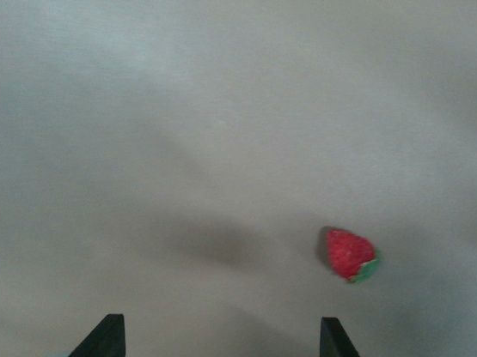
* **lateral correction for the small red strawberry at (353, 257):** right
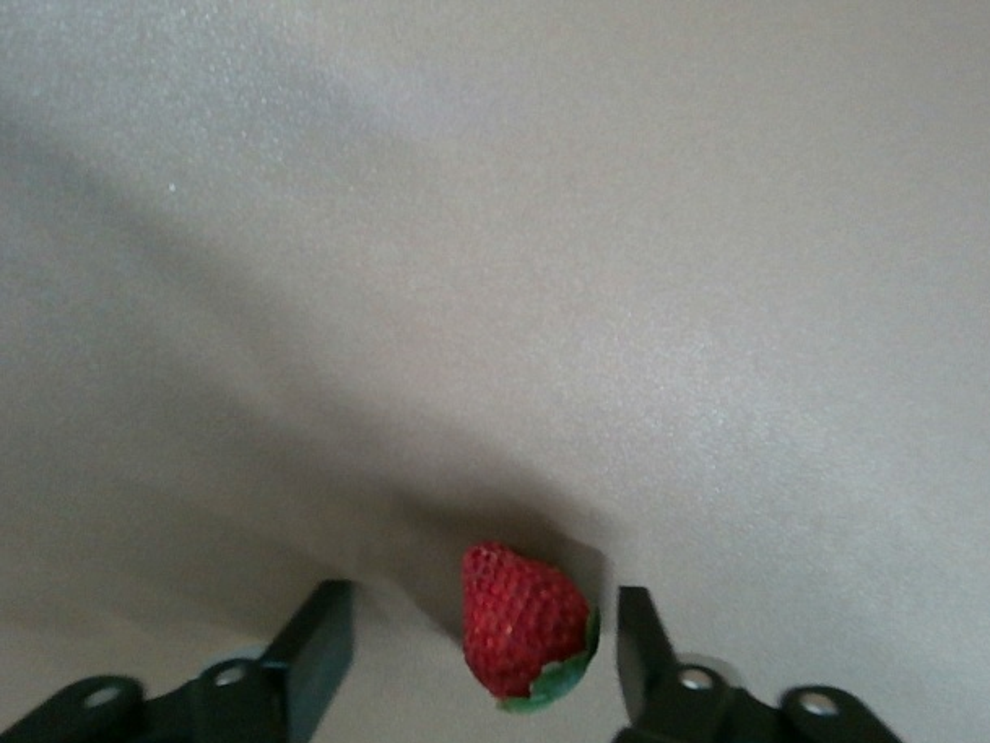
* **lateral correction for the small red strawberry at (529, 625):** right
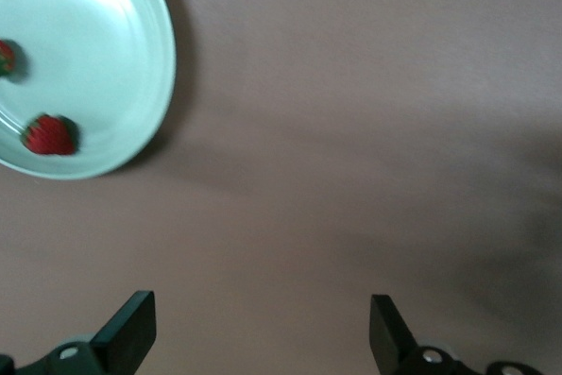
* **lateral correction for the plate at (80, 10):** left
